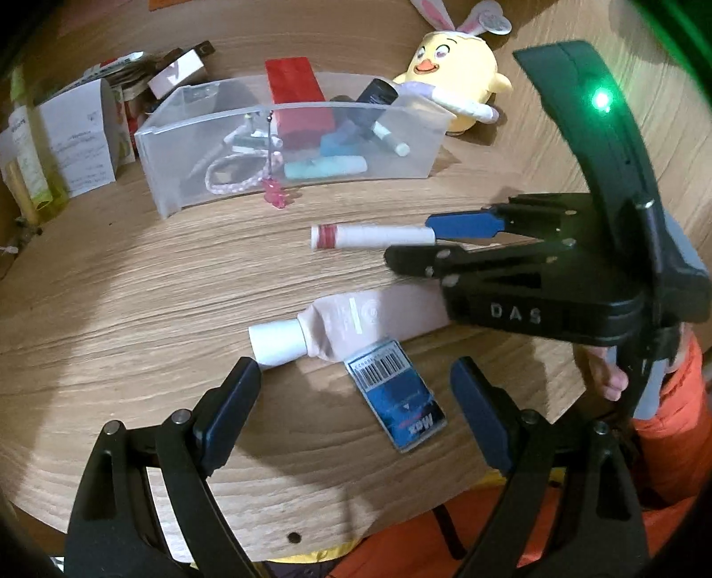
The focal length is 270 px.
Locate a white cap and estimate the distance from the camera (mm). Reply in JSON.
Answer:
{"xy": [278, 343], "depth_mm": 118}

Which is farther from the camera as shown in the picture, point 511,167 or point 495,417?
point 511,167

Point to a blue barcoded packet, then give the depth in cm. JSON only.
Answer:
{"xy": [396, 394], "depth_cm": 11.6}

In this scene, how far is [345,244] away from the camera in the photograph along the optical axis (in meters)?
0.170

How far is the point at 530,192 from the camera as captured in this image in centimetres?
29.6

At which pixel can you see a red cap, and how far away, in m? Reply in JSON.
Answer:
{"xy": [372, 236], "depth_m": 0.173}

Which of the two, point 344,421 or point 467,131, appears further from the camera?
point 467,131

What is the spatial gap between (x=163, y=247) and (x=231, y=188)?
0.071 metres

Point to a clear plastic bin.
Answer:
(414, 147)

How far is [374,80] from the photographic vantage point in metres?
0.179

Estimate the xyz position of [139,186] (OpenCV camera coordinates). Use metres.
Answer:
(-0.224, -0.106, 0.203)

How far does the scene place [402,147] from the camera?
8.47 inches

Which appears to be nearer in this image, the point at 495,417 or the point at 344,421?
the point at 495,417

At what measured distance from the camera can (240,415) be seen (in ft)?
0.278

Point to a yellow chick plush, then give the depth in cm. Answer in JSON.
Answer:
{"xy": [450, 76], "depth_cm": 26.8}

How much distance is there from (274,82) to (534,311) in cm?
31.5

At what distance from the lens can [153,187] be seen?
152 millimetres

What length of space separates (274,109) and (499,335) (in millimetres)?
208

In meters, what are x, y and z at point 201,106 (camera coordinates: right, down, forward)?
(-0.179, -0.210, 0.227)

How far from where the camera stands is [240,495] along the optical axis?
85 mm

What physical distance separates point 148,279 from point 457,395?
0.190m

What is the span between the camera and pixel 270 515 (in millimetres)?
82
